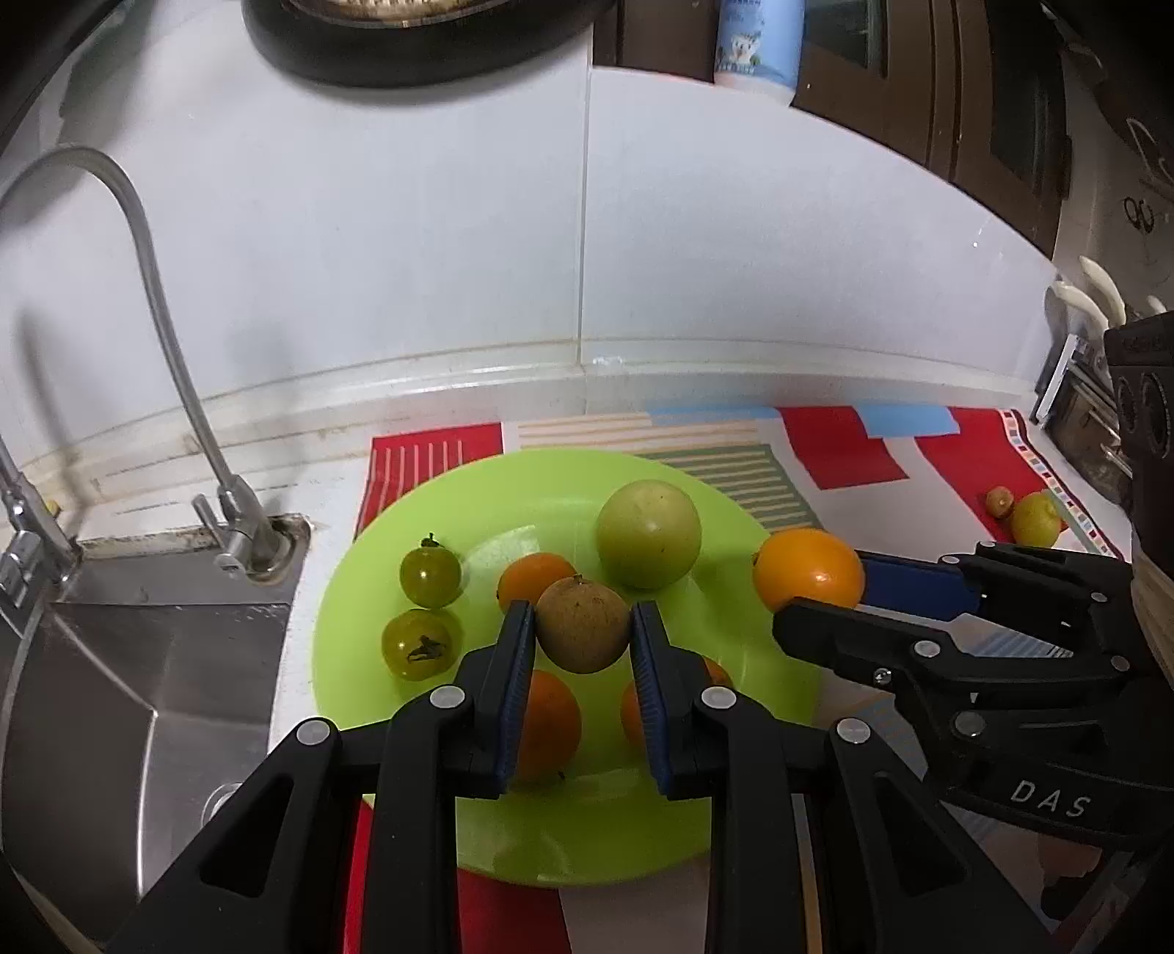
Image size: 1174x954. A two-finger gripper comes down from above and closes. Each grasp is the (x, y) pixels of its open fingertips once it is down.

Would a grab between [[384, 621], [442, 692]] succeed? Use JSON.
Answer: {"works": true}

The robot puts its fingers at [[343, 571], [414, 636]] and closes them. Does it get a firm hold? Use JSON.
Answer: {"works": false, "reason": "finger_hits_object"}

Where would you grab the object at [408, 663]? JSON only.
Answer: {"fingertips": [[376, 614], [467, 691]]}

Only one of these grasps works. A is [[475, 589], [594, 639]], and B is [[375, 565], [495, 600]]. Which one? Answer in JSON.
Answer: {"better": "B", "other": "misses"}

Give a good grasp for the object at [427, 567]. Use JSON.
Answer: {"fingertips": [[393, 550], [482, 613]]}

